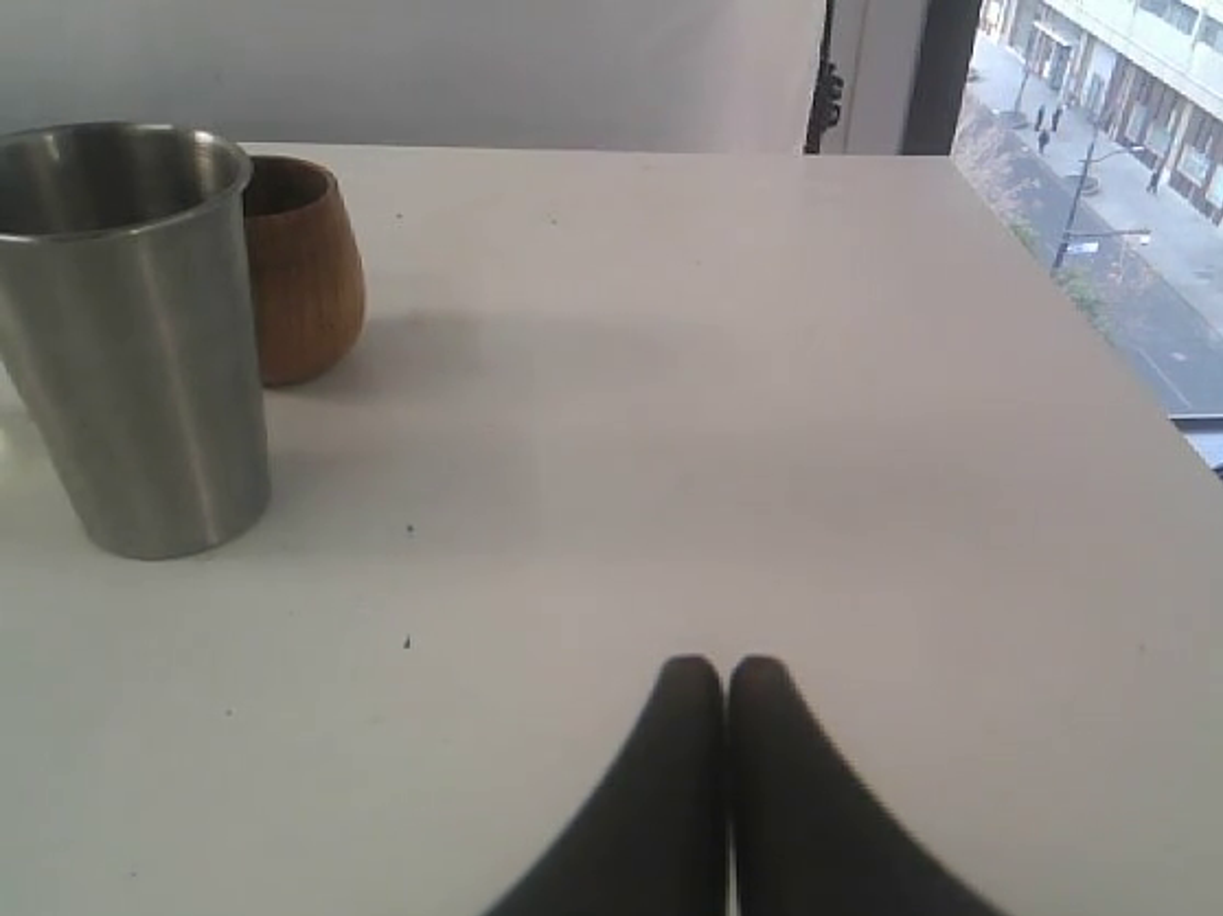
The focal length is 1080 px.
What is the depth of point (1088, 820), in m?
0.328
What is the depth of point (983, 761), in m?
0.344
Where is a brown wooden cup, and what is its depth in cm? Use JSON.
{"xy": [303, 257], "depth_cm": 45.1}
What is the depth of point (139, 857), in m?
0.294
